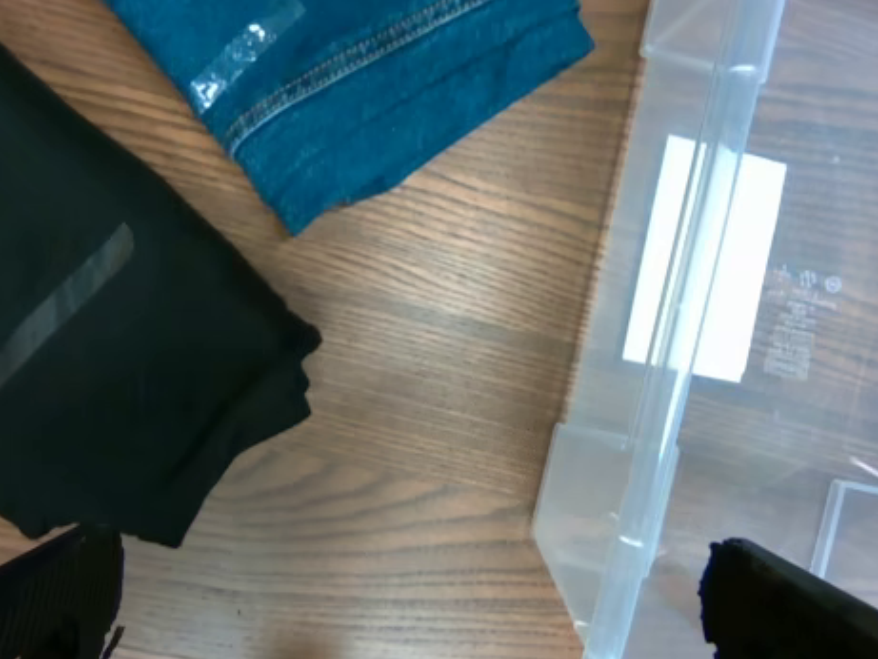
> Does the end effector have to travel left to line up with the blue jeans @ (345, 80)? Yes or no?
yes
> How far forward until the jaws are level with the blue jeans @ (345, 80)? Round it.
~23cm
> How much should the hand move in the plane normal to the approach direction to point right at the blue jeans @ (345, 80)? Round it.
left by 3cm; up by 6cm
